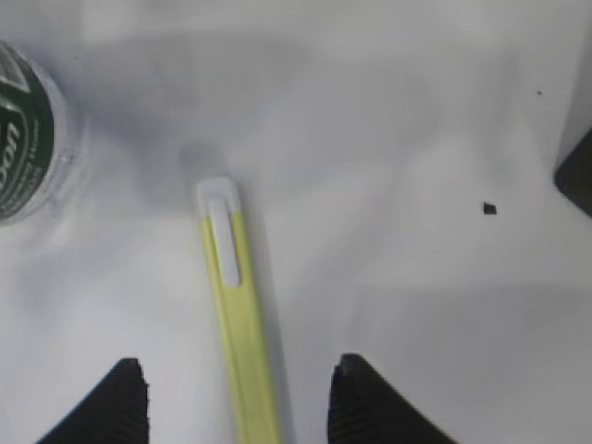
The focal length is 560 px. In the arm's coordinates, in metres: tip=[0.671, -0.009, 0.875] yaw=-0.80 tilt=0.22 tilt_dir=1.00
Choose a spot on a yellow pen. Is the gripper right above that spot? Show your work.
Yellow pen: at (218, 201)
Spot straight below the gripper: (241, 286)
Gap right in the picture ~ -0.007 m
Gap up in the picture ~ 0.028 m
Picture right, in the arm's axes = (cos(yaw), sin(yaw)) = (cos(-0.80), sin(-0.80)) = (0.697, -0.717)
Picture up, in the arm's axes = (-sin(yaw), cos(yaw)) = (0.717, 0.697)
Move = gap right * picture right + gap up * picture up = -0.007 * (0.697, -0.717) + 0.028 * (0.717, 0.697) = (0.015, 0.025) m
New position = tip + move = (0.671, -0.009) + (0.015, 0.025) = (0.686, 0.016) m
Length of the move = sqrt(0.015**2 + 0.025**2) = 0.029 m
Lined up (within 0.02 m)? 0.029 >= 0.02, so no
